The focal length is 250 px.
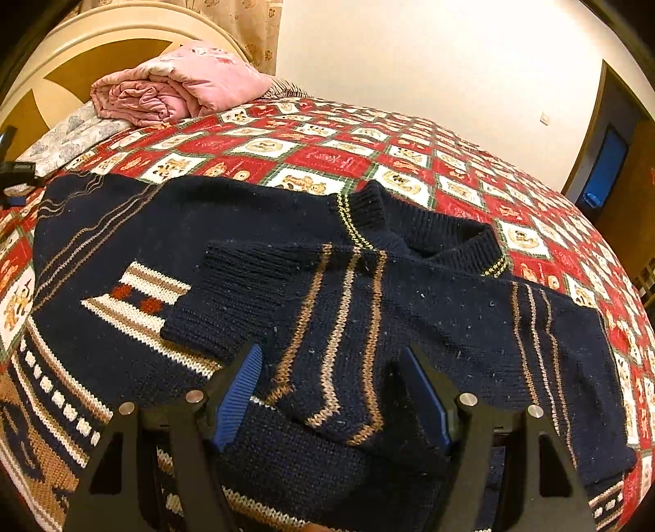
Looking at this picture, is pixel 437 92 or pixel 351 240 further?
pixel 437 92

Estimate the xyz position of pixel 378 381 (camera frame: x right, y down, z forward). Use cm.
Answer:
(2.3, 4.7, 11.1)

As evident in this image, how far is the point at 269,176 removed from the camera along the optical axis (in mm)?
252

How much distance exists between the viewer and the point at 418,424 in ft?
0.315

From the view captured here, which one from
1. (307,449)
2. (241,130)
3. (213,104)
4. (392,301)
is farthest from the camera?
(213,104)

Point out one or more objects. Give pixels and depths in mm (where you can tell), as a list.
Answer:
- cream headboard (122, 29)
- small navy knit sweater (409, 303): 145 mm
- red teddy-bear quilt (310, 155): 298 mm
- doorway (614, 163)

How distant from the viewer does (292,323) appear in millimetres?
125

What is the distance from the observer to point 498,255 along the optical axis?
0.177m

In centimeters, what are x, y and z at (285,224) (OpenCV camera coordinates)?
(-3.4, -4.4, 18.6)

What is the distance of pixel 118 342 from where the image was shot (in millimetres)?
95

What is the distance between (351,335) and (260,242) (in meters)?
0.091

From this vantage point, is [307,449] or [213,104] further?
[213,104]

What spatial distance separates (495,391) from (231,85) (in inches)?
34.36

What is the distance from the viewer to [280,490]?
0.072 m

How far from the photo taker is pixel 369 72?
125.3 cm

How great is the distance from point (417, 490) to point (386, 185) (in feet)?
0.944

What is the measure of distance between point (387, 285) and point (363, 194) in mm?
91

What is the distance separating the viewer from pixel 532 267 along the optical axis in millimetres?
228
